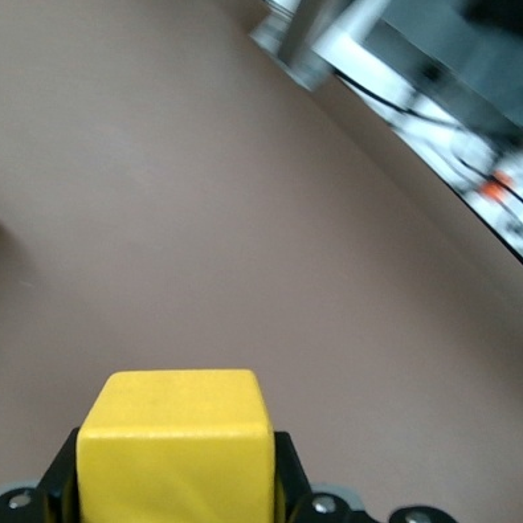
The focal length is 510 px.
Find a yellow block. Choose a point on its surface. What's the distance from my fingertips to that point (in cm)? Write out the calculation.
Where the fingertips would meet: at (185, 458), depth ~ 16.4 cm
Yellow block: at (176, 445), depth ~ 12.7 cm
Ahead = object depth - fingertip depth = 12.7 - 16.4 = -3.7 cm
Right of the fingertips ~ 0.0 cm
Down from the fingertips ~ -1.7 cm
Total distance = sqrt(ahead**2 + right**2 + down**2) = sqrt((-3.7)**2 + 0.0**2 + (-1.7)**2) = 4.1 cm
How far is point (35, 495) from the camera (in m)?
0.119
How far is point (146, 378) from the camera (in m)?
0.171
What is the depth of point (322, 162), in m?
0.582
